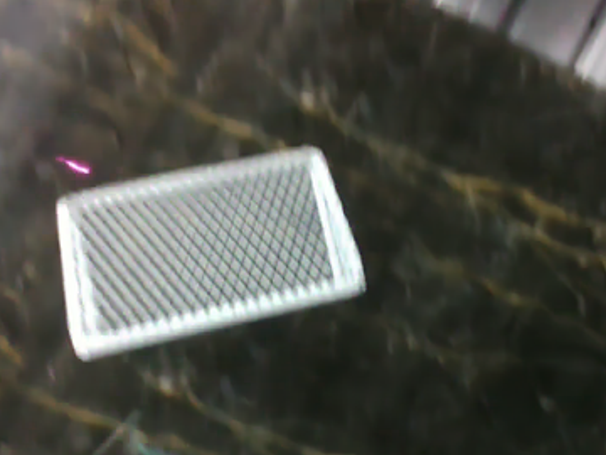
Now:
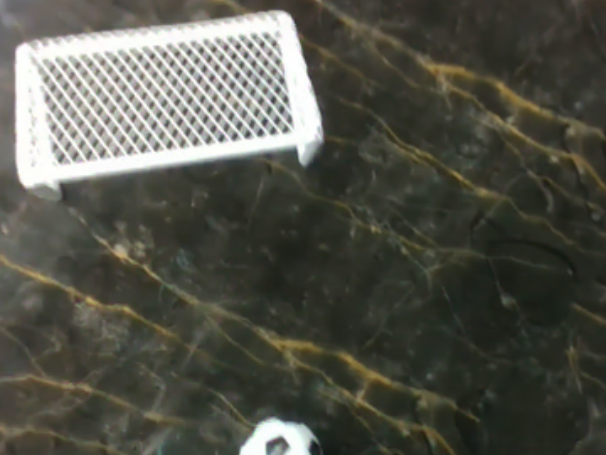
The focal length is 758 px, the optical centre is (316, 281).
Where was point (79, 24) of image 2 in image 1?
[113, 167]
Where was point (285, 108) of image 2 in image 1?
[318, 234]
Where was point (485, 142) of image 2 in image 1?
[515, 250]
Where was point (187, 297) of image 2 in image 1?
[233, 422]
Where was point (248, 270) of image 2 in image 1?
[291, 393]
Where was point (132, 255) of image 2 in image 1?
[176, 387]
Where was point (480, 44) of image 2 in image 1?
[504, 154]
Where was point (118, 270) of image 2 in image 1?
[164, 403]
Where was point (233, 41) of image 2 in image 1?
[264, 177]
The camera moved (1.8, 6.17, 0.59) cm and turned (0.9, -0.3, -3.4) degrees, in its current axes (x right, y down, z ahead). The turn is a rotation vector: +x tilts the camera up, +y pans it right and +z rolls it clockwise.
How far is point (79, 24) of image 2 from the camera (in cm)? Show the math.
In image 1: (113, 167)
Lens distortion: small
Corrected for the turn = (113, 167) rotated by (-0.9, 0.3, 3.4) degrees = (124, 168)
Parallax in y = 168 - 24 = 144 px
Pixels from centre = 168 - 281 = -113 px
Depth = (focal length * move down - pixels from centre * move ahead) / parallax = (758 * 6.17 - (-113) * 0.59) / 144 = (4676.86 - (-66.67)) / 144 = 4743.53 / 144 = 32.9 cm
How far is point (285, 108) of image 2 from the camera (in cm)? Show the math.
In image 1: (318, 234)
Lens distortion: small
Corrected for the turn = (318, 234) rotated by (-0.9, 0.3, 3.4) degrees = (324, 246)
Parallax in y = 246 - 108 = 138 px
Pixels from centre = 246 - 281 = -35 px
Depth = (focal length * move down - pixels from centre * move ahead) / parallax = (758 * 6.17 - (-35) * 0.59) / 138 = (4676.86 - (-20.65)) / 138 = 4697.51 / 138 = 34.0 cm
